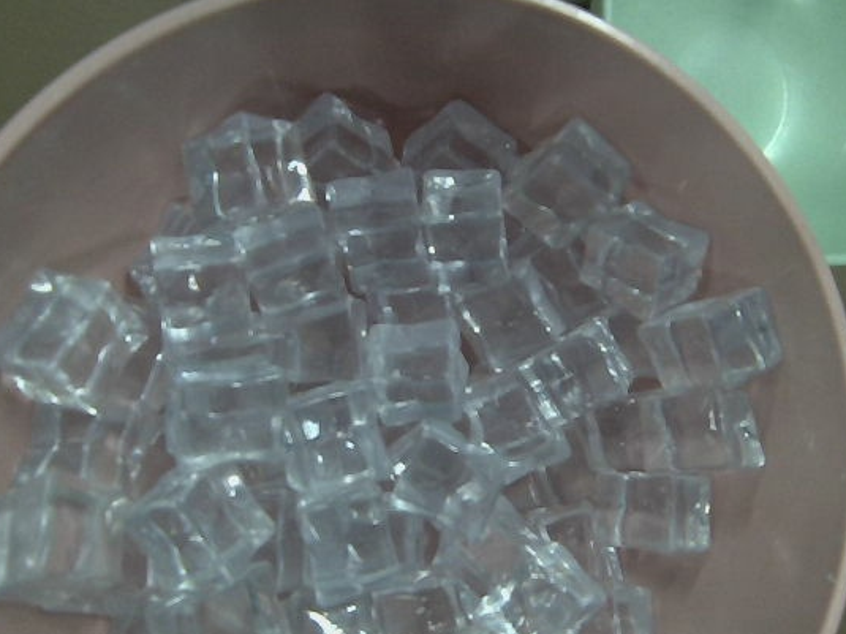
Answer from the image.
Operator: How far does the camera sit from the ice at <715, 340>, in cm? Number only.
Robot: 17.7
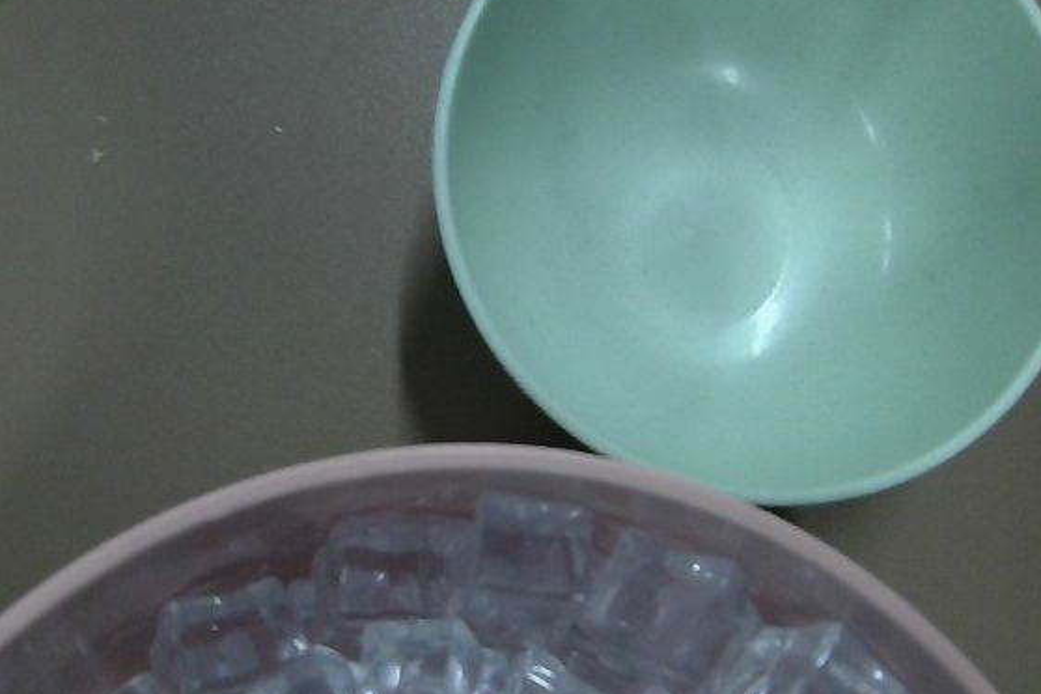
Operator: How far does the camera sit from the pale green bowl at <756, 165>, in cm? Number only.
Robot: 22.6
